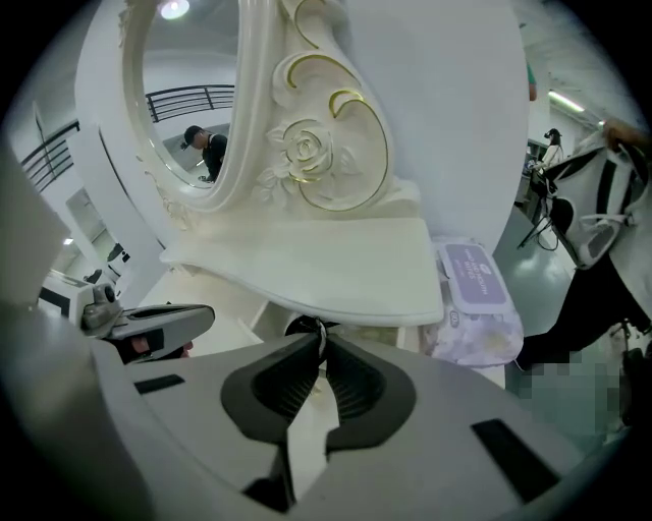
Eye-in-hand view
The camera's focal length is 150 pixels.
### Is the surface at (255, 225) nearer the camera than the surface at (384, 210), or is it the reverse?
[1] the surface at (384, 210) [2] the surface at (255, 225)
[1]

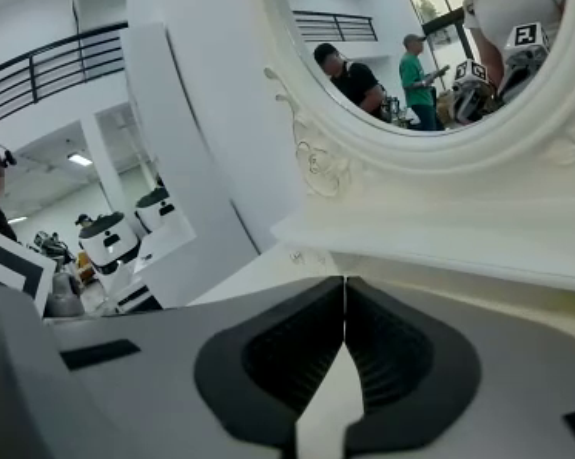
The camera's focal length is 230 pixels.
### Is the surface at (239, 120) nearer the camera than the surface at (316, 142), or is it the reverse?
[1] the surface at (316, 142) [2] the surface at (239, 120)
[1]

